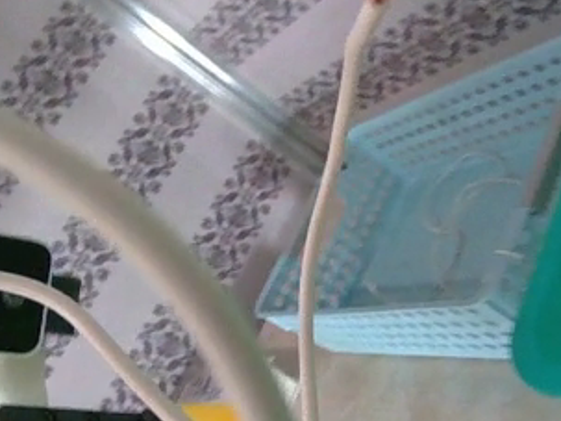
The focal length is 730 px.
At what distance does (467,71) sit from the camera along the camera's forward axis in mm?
718

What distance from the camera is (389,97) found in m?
0.808

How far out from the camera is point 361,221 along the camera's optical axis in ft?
2.279

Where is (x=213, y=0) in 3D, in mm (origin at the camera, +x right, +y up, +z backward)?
(-72, 226, -806)

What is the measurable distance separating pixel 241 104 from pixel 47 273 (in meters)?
0.662

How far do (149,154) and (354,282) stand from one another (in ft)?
1.034

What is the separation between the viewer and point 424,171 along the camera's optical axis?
68.9 centimetres

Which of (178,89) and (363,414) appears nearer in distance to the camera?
(363,414)

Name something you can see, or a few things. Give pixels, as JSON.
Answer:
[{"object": "white wires", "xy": [328, 188]}]

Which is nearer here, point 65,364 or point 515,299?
point 515,299

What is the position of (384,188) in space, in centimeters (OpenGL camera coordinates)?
(10.1, 2.1, -71.2)

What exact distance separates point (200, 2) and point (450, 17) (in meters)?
0.288

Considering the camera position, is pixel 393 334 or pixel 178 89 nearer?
pixel 393 334

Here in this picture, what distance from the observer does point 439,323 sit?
45.1cm

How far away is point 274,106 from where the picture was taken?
91.7 cm

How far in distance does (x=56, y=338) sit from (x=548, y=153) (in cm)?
55.4

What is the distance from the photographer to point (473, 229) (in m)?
0.585

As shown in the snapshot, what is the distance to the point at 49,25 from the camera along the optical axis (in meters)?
0.825
